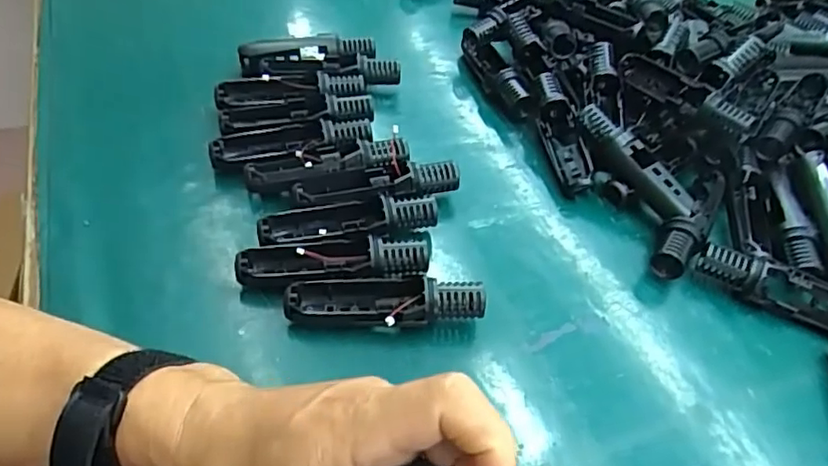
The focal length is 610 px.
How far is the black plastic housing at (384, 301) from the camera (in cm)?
38.1
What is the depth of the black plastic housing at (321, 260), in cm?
39.6
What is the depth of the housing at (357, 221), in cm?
41.9
